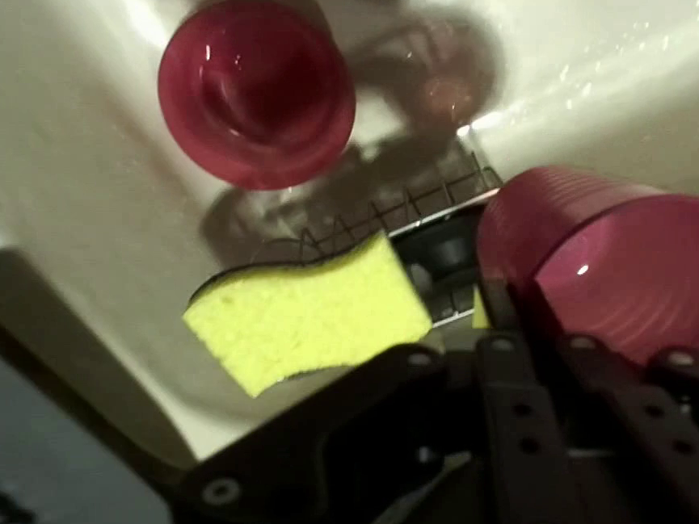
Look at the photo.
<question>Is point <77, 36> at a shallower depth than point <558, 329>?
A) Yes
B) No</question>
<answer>B)</answer>
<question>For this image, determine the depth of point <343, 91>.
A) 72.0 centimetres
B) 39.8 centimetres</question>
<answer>B)</answer>
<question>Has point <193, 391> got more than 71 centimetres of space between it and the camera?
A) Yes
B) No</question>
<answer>B)</answer>
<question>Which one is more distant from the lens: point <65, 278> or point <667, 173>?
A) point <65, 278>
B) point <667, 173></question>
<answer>B)</answer>
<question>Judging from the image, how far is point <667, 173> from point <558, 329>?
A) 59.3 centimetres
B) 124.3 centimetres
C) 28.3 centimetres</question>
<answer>C)</answer>
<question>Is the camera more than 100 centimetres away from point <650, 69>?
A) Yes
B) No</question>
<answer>B)</answer>
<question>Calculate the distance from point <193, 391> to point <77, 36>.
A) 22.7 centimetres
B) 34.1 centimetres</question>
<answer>A)</answer>
